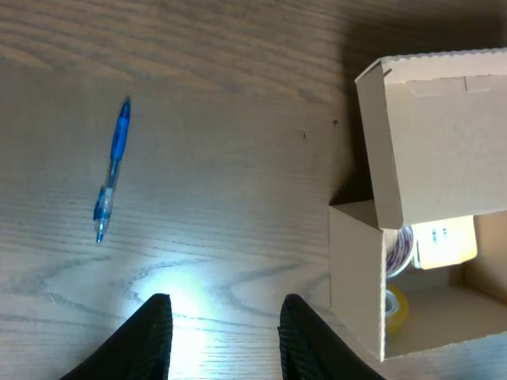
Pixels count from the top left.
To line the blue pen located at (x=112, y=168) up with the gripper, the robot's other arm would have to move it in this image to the right.
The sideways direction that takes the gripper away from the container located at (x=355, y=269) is left.
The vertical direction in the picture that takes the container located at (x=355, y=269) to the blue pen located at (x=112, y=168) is up.
